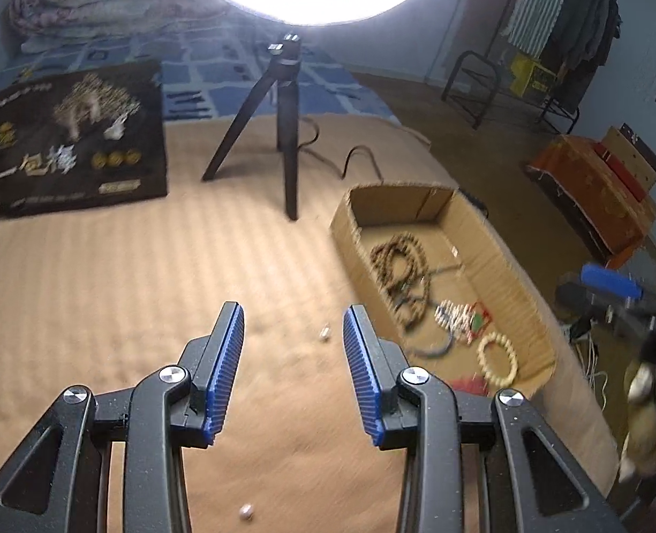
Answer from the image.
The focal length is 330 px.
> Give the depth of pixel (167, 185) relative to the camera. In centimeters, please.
Estimated at 33.6 centimeters.
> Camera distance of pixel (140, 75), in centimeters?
That's 23.9 centimeters.
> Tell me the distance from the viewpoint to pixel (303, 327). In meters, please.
Looks like 0.301 meters.
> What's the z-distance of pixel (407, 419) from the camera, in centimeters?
Estimated at 7.2 centimeters.
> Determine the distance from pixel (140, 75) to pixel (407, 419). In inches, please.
Estimated: 13.3 inches.
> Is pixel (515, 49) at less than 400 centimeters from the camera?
Yes.
